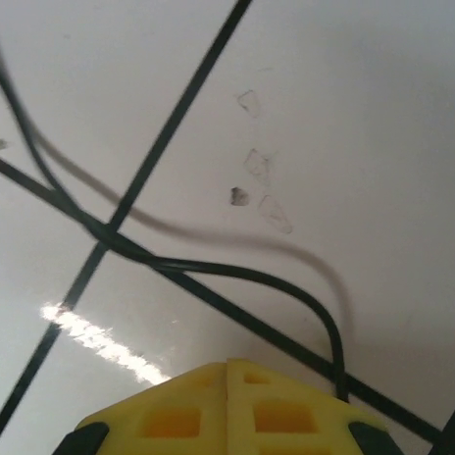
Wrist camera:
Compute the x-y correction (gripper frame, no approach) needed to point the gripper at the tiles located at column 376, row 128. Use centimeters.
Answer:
Right by 3.8 cm and up by 5.4 cm.
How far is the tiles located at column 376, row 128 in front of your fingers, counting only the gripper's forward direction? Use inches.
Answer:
1.3 in.
